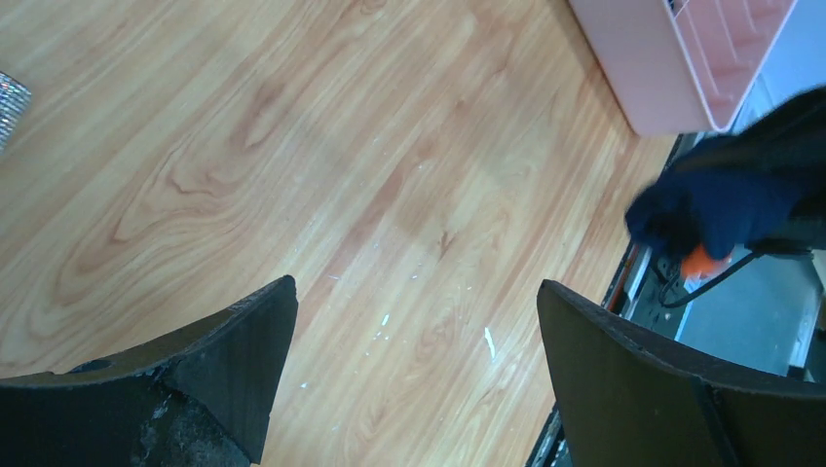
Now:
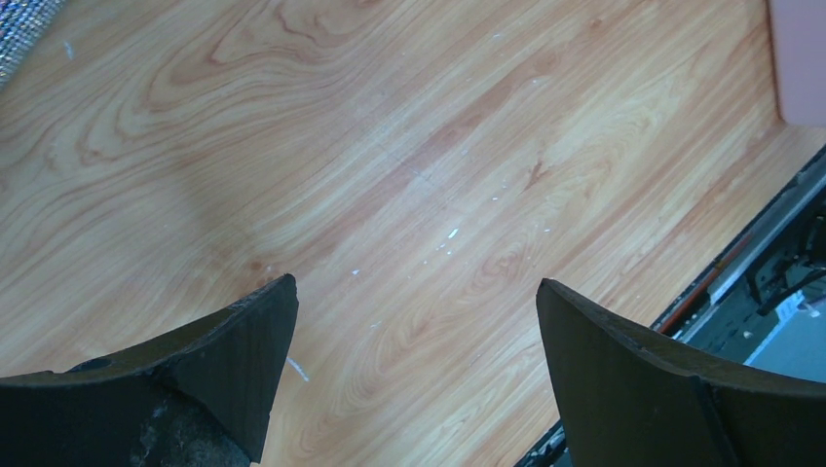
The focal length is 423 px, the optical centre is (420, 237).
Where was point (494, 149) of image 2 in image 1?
[401, 234]
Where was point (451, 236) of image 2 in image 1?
[384, 323]
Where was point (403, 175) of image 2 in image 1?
[325, 284]
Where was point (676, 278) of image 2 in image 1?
[594, 289]
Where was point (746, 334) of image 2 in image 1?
[668, 315]
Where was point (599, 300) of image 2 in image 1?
[534, 331]
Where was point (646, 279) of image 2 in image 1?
hidden
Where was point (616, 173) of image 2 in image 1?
[514, 219]
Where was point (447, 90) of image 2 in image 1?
[345, 198]
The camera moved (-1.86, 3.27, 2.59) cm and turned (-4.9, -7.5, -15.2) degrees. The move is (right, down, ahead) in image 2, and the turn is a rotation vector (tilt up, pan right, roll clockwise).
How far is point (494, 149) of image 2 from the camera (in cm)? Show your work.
In image 1: (401, 234)
Lens distortion: small
Corrected for the turn = (401, 234) rotated by (4.9, 7.5, 15.2) degrees = (462, 200)
Shift in y = 200 - 149 = 51 px
Pixels from centre = 200 - 237 = -37 px
Depth = (focal length * move down - pixels from centre * move ahead) / shift = (423 * 3.27 - (-37) * 2.59) / 51 = (1383.21 - (-95.83)) / 51 = 1479.04 / 51 = 29.0 cm
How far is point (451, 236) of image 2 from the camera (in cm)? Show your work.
In image 1: (384, 323)
Lens distortion: small
Corrected for the turn = (384, 323) rotated by (4.9, 7.5, 15.2) degrees = (423, 281)
Shift in y = 281 - 236 = 45 px
Pixels from centre = 281 - 237 = 44 px
Depth = (focal length * move down - pixels from centre * move ahead) / shift = (423 * 3.27 - 44 * 2.59) / 45 = (1383.21 - 113.96) / 45 = 1269.25 / 45 = 28.2 cm
